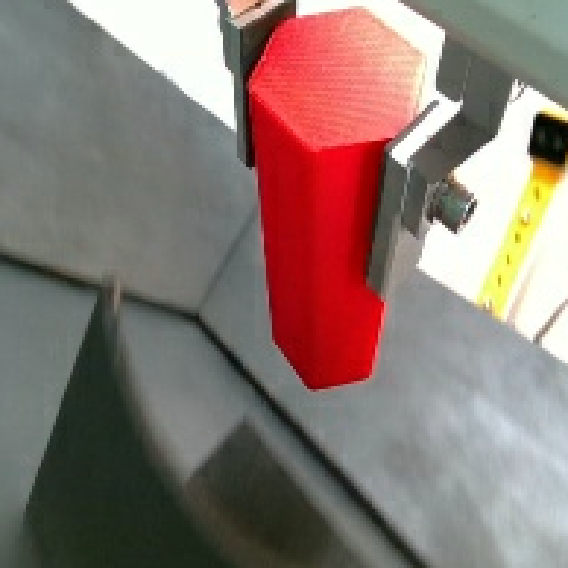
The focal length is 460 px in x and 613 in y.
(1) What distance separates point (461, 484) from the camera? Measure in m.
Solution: 0.326m
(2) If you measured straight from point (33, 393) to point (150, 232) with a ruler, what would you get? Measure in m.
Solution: 0.225m
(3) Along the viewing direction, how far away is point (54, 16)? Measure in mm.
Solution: 416mm
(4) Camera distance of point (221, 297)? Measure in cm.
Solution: 48.8cm
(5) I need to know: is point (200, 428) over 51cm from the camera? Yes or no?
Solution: no
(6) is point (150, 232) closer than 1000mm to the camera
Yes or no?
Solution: yes
